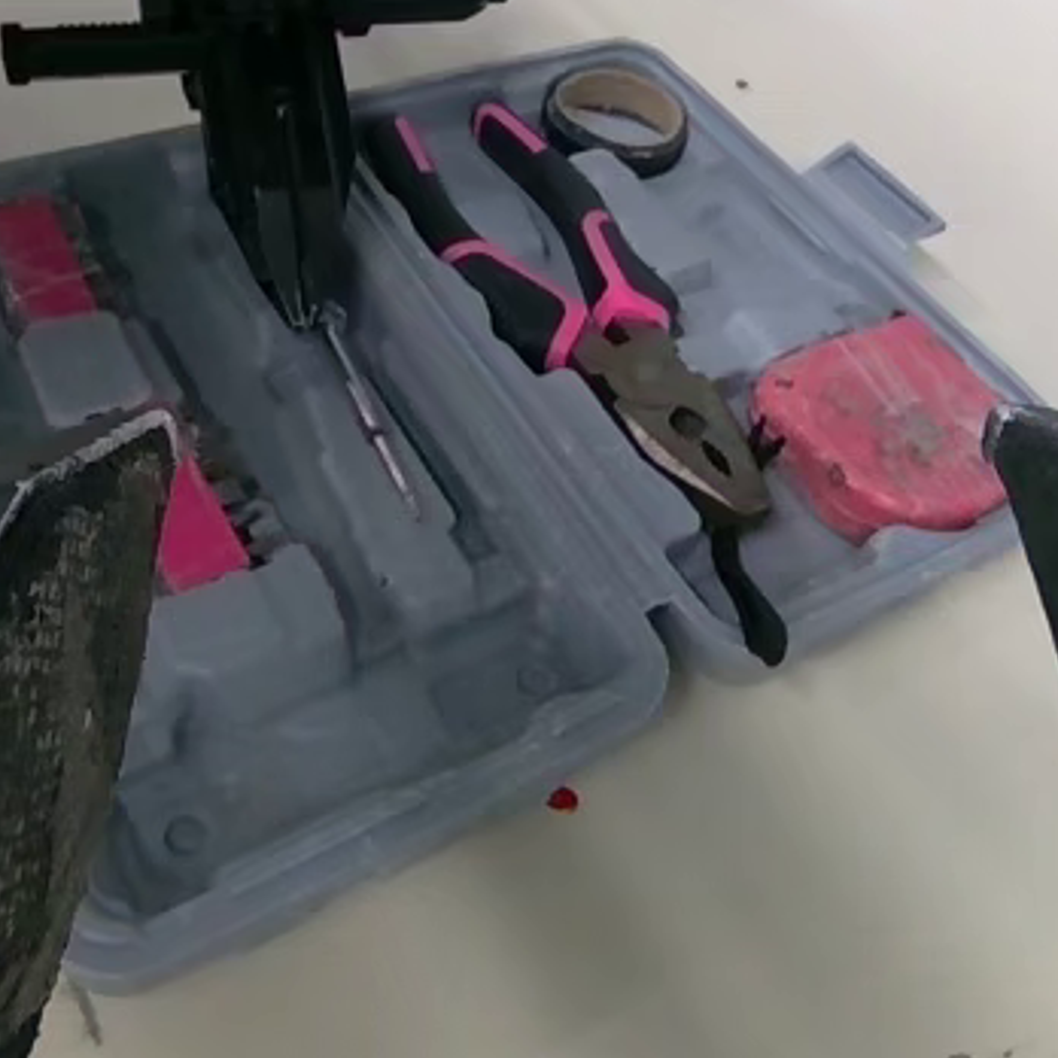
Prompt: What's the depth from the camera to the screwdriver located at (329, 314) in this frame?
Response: 0.289 meters.

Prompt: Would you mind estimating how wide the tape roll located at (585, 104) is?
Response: 0.043 meters.

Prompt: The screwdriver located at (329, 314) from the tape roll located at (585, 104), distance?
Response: 0.120 meters.

